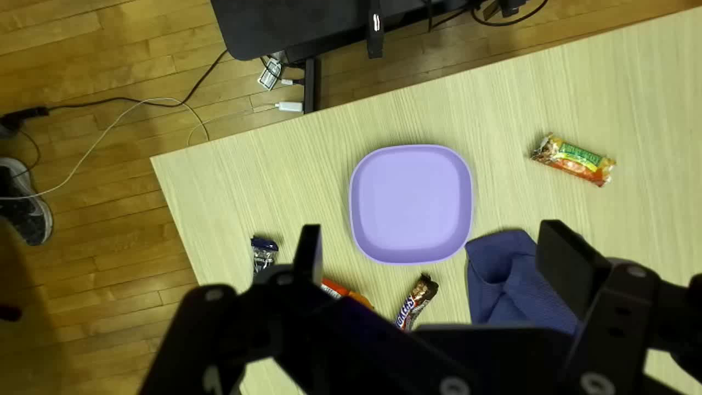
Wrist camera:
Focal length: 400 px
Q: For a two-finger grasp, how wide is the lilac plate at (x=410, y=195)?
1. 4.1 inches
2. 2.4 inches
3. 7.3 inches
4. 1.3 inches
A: 3
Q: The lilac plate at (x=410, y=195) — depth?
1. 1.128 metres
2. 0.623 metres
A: 2
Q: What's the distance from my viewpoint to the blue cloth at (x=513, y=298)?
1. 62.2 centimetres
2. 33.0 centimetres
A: 1
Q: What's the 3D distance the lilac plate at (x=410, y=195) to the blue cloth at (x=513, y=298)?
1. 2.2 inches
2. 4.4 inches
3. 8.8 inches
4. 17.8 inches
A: 3
